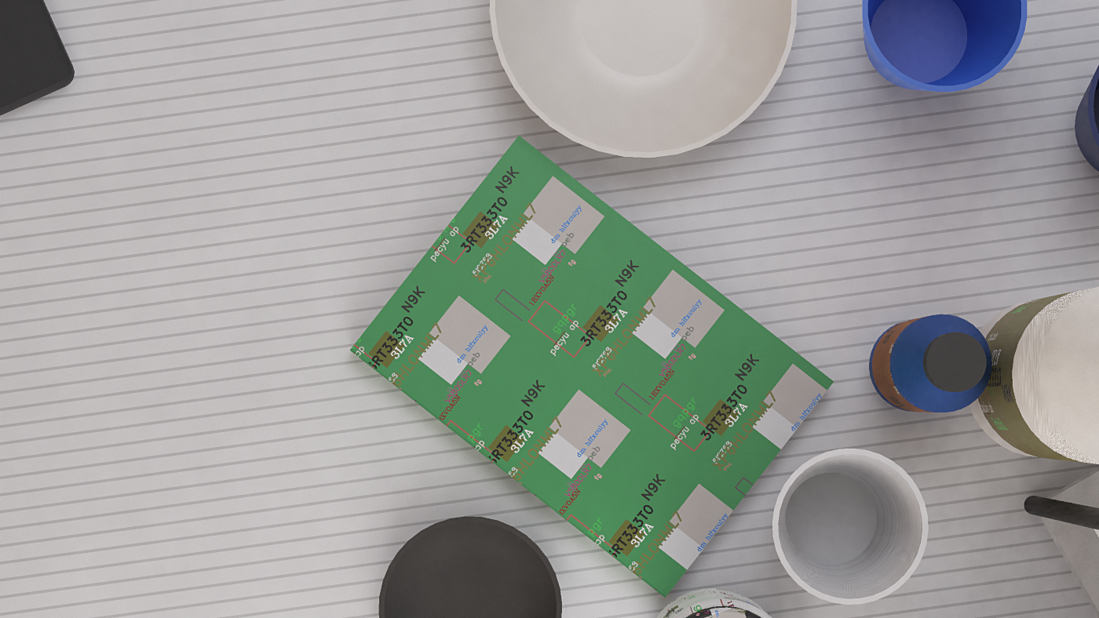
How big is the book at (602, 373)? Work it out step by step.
Actual size ≈ 22.0 cm
Opposite edges: (434, 242), (749, 489)
Size in the image = √((749 - 434)² + (489 - 242)²) = 400 px
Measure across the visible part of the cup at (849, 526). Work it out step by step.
Actual size ≈ 8.1 cm
Opposite edges: (815, 595), (884, 457)
Size in the image = √((884 - 815)² + (595 - 457)²) = 154 px
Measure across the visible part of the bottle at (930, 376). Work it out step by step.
Actual size ≈ 5.0 cm
Opposite edges: (930, 315), (930, 412)
Size in the image = 412 - 315 = 97 px
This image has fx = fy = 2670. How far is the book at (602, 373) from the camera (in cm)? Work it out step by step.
Distance = focal length · actual size / size in the image = 2670 · 22.0 / 400 = 146.8 cm
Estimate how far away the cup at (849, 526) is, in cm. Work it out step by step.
Distance = focal length · actual size / size in the image = 2670 · 8.1 / 154 = 140.4 cm
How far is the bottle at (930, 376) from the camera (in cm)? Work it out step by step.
Distance = focal length · actual size / size in the image = 2670 · 5.0 / 97 = 137.6 cm
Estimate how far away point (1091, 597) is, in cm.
146.7
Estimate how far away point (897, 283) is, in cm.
148.6
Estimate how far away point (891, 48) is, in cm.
148.7
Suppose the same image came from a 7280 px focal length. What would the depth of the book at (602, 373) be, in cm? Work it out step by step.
Distance = focal length · actual size / size in the image = 7280 · 22.0 / 400 = 400.4 cm
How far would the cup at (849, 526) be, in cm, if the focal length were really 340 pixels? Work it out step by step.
Distance = focal length · actual size / size in the image = 340 · 8.1 / 154 = 17.9 cm
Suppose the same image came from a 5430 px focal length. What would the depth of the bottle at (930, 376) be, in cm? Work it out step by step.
Distance = focal length · actual size / size in the image = 5430 · 5.0 / 97 = 279.9 cm
